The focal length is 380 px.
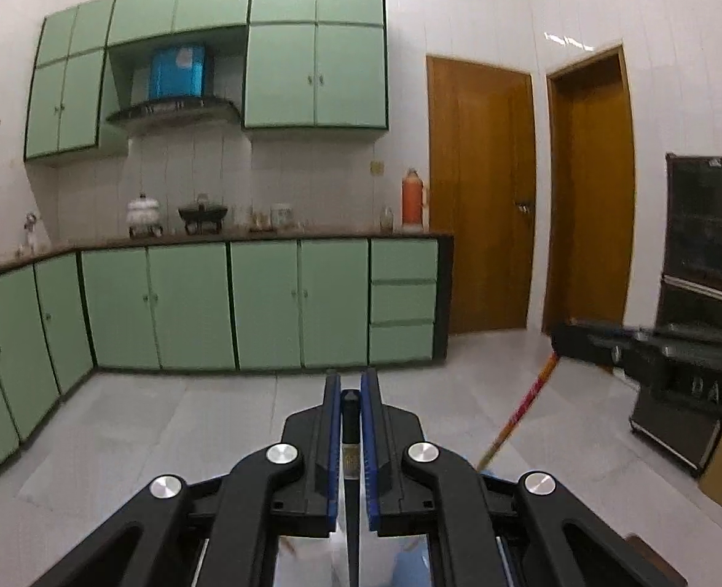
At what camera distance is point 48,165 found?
1829 mm

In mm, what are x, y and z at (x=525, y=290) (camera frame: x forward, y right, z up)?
(2783, 1297, 18)

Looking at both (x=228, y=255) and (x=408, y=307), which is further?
(x=408, y=307)

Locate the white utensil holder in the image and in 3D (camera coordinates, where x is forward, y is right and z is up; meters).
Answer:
(324,572), at (0.316, -0.035, -0.294)

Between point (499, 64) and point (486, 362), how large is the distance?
2169 mm

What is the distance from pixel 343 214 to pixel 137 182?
1.43 metres

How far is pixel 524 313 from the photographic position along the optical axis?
283.2cm

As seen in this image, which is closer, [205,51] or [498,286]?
[205,51]

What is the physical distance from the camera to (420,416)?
1660mm

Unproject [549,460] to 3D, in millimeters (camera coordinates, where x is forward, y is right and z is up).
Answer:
(1261, 754, -668)

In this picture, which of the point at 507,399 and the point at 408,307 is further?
the point at 408,307

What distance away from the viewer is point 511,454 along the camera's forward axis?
4.368ft

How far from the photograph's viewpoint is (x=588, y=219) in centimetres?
230.8

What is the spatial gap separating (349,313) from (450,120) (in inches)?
60.00

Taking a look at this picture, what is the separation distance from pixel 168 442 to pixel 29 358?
78.3 centimetres

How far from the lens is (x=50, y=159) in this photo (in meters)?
1.70

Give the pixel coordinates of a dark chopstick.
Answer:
[351,516]

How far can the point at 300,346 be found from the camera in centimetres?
202.6

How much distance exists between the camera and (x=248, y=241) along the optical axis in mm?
1846
